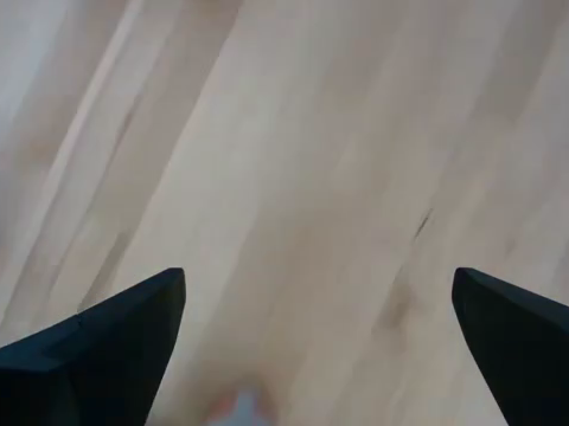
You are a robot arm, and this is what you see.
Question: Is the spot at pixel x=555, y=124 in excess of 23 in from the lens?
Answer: No

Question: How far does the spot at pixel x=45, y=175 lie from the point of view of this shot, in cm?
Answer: ~34.2 cm

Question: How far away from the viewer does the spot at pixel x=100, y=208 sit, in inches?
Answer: ~13.6 in

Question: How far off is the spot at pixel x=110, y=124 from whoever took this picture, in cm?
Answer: ~34.6 cm

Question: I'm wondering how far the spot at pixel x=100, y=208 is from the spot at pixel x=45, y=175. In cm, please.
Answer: ~5.7 cm

